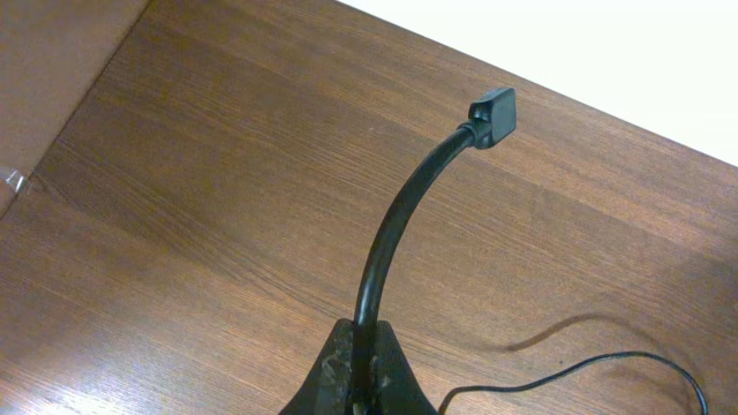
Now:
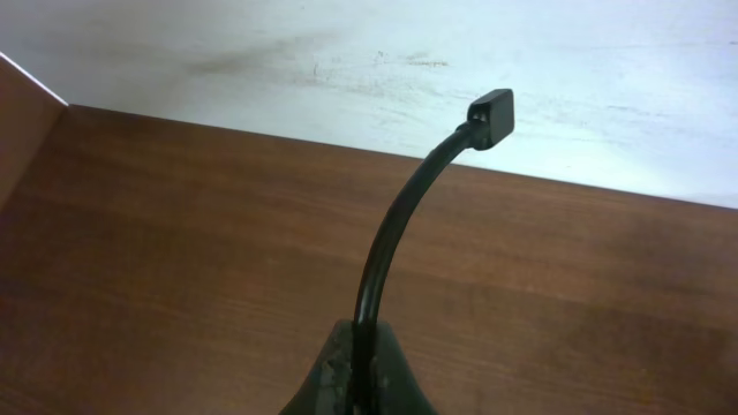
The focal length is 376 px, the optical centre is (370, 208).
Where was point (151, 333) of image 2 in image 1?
[261, 165]
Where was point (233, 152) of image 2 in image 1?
[347, 26]
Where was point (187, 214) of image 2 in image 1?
[300, 72]
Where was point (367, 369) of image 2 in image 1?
on the gripper
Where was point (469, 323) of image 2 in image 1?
[528, 215]
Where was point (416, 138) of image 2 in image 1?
[522, 51]
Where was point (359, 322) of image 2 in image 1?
on the gripper
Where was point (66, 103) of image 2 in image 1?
out of view
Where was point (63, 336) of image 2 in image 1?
[184, 150]
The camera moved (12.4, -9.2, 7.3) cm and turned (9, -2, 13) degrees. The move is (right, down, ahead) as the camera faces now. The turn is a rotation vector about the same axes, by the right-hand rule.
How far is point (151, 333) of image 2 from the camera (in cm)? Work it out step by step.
Same point in image 1: (261, 165)
Lens distortion: small
With the camera's turn undone = (261, 165) rotated by (-9, 2, -13) degrees = (275, 248)
Parallax in x = 275 − 151 = 124 px
Pixels from centre = 275 − 370 = -95 px
Depth = (focal length × move right − pixels from centre × move ahead) / parallax = (376 × 12.4 − (-95) × 7.3) / 124 = (4662.4 − (-693.5)) / 124 = 5355.9 / 124 = 43.2 cm
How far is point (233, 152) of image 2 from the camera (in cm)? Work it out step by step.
Same point in image 1: (347, 26)
Lens distortion: small
With the camera's turn undone = (347, 26) rotated by (-9, 2, -13) degrees = (330, 102)
Parallax in x = 330 − 233 = 97 px
Pixels from centre = 330 − 370 = -40 px
Depth = (focal length × move right − pixels from centre × move ahead) / parallax = (376 × 12.4 − (-40) × 7.3) / 97 = (4662.4 − (-292)) / 97 = 4954.4 / 97 = 51.1 cm
